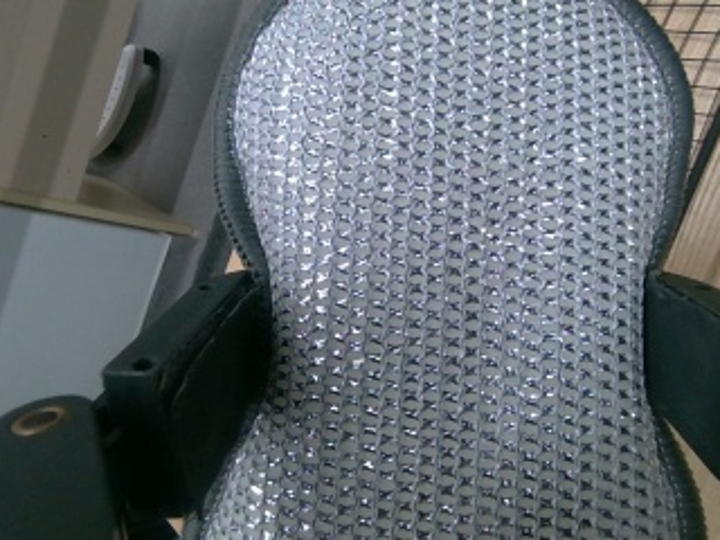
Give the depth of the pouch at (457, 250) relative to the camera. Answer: That's 3.4 in.
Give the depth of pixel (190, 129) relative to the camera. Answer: That's 58.9 in.
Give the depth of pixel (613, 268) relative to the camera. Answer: That's 3.3 in.
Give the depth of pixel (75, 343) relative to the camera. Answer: That's 51.9 in.
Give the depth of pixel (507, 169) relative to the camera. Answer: That's 3.4 in.
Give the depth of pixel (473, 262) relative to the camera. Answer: That's 3.4 in.
